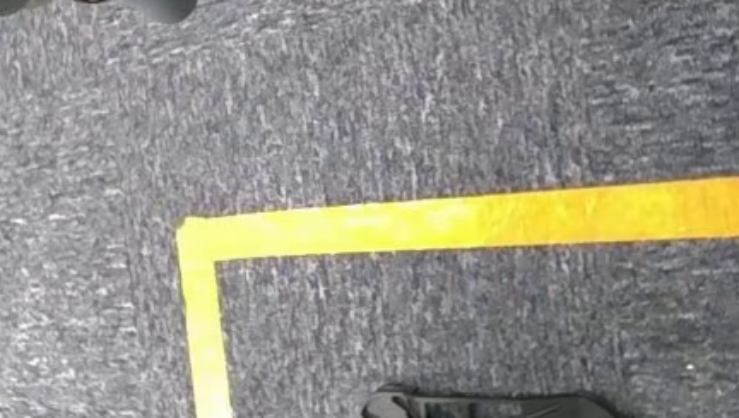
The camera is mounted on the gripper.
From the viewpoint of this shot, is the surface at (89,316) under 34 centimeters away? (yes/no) no
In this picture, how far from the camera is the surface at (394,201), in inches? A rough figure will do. 27 inches, roughly.
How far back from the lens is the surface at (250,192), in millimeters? 721 millimeters or so.
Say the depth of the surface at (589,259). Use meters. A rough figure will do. 0.63 meters, roughly.
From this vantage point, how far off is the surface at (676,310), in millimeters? The camera is 609 millimeters from the surface at (676,310).
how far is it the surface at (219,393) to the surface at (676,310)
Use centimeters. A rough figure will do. It's about 43 centimeters.
